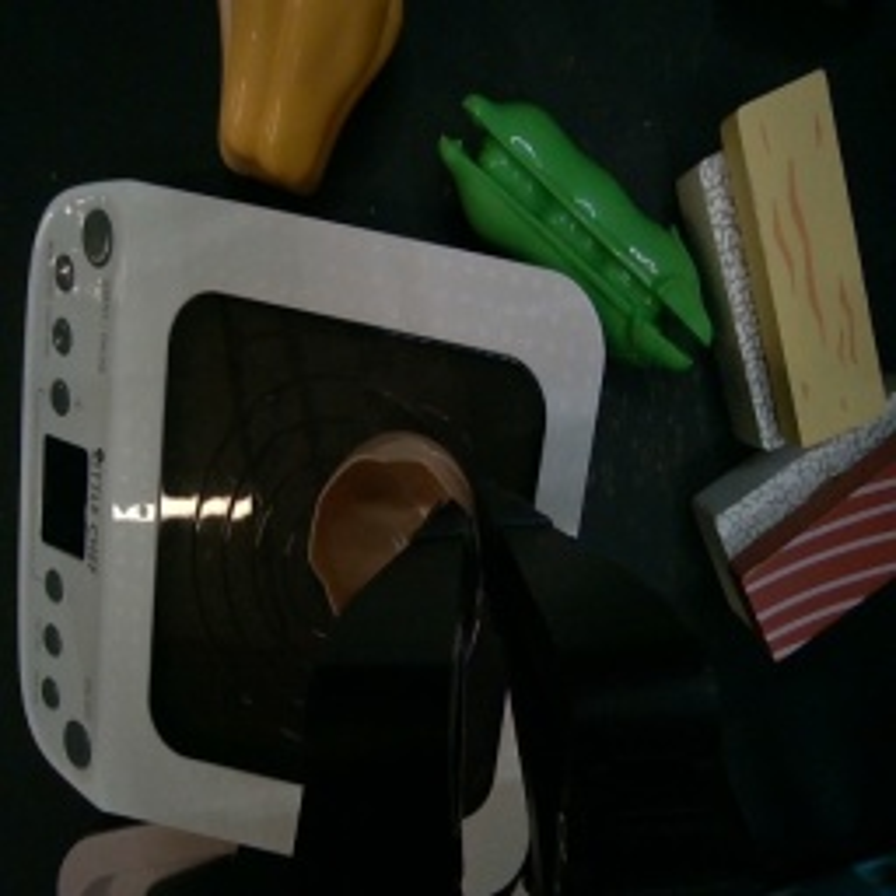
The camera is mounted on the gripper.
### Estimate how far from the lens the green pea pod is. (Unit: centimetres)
16.7 cm

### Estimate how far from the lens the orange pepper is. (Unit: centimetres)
15.7 cm

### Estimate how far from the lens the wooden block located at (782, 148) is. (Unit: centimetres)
15.8 cm

